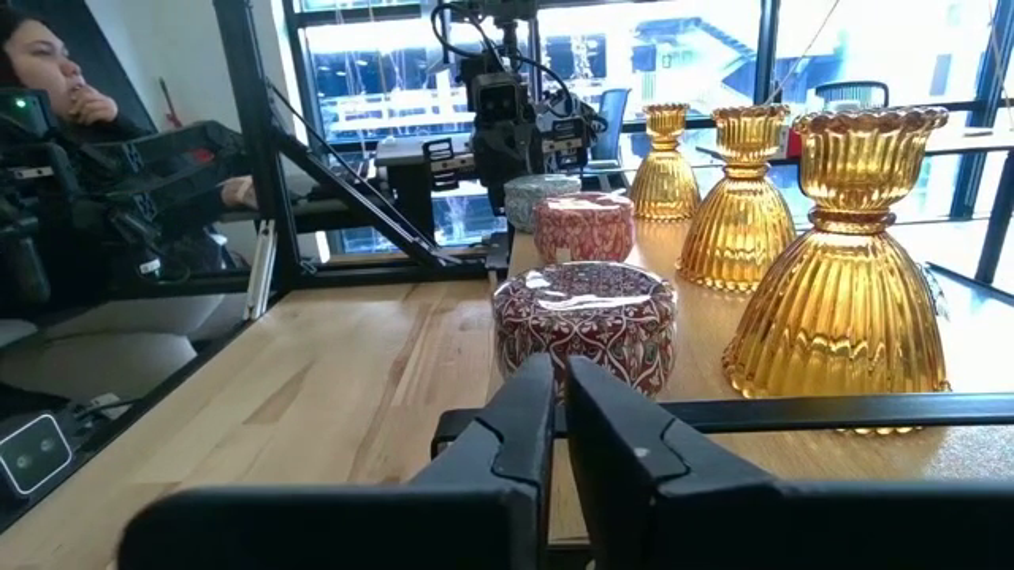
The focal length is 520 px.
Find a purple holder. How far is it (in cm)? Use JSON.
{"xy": [585, 323], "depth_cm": 15.0}
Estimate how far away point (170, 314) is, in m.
0.744
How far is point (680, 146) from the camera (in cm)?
44.0
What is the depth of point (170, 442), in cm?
42.3
